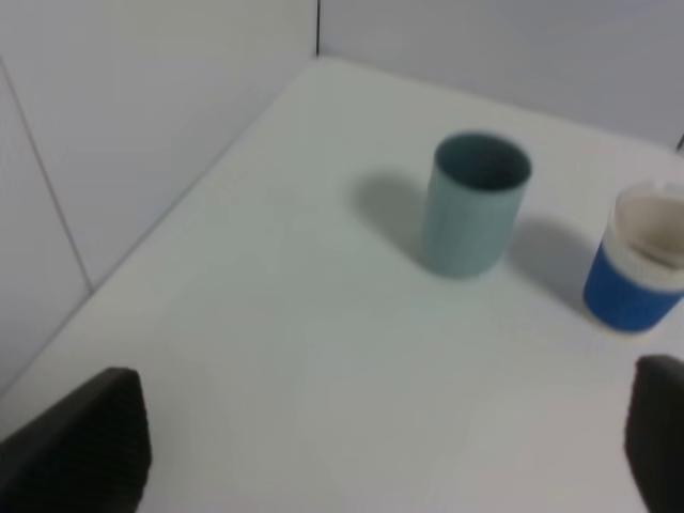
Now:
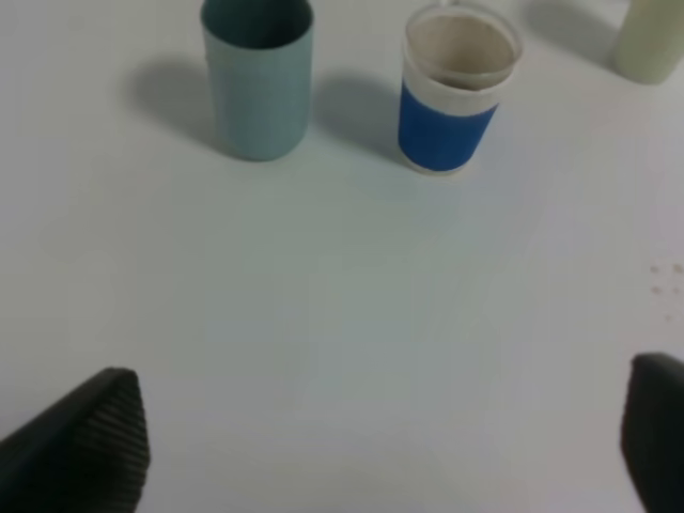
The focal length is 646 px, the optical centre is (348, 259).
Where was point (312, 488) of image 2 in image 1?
out of view
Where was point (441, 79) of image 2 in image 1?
[641, 251]
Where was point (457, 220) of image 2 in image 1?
[627, 385]
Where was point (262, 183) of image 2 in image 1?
[446, 299]
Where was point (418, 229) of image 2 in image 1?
[584, 382]
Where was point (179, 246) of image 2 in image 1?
[362, 335]
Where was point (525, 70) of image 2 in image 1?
out of view
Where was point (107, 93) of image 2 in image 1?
[338, 193]
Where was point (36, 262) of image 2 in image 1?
[249, 316]
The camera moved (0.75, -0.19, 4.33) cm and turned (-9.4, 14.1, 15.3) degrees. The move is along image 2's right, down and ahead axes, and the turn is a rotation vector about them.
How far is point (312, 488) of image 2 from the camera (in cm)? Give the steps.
Match in image 1: out of view, so can't triangulate
Depth ≈ 29.9 cm
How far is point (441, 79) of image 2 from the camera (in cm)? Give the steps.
Match in image 1: (641, 251)
Lens distortion: small
With the camera's turn undone = (641, 251) rotated by (9.4, -14.1, -15.3) degrees = (446, 96)
Parallax in y = 96 - 79 = 17 px
Pixels from centre = 96 - 259 = -163 px
Depth = (focal length * move down - pixels from centre * move ahead) / parallax = (646 * (-0.19) - (-163) * 4.33) / 17 = (-122.74 - (-705.79)) / 17 = 583.05 / 17 = 34.3 cm
